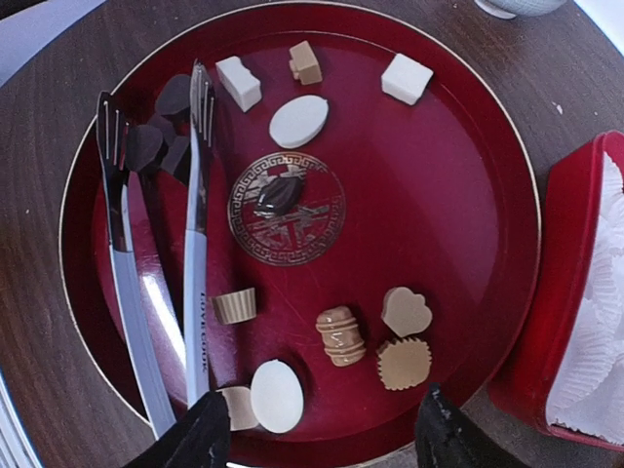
(1) Please estimate the fingertips' distance from the round red plate near [434, 175]. (Unit: mm)
Solution: 153 millimetres.
